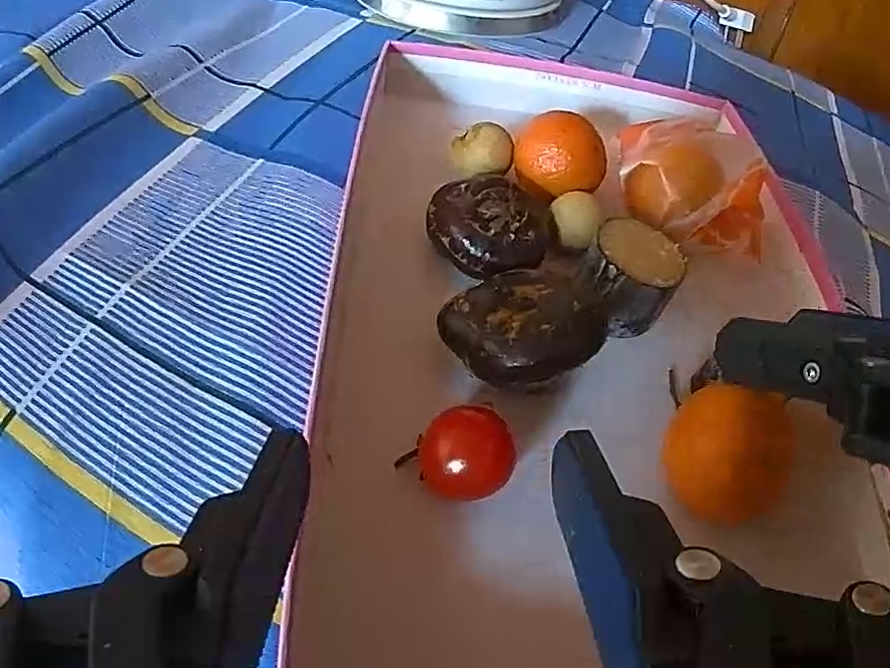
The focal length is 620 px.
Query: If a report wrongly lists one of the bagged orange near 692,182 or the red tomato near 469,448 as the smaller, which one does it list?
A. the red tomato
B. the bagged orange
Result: B
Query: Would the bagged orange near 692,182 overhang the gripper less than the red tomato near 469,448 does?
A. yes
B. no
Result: B
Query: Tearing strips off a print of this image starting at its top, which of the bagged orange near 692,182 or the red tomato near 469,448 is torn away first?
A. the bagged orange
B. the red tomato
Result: A
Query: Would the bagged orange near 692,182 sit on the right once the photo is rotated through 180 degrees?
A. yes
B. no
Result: B
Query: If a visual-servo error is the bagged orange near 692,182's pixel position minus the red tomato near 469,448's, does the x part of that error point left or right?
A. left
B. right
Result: B
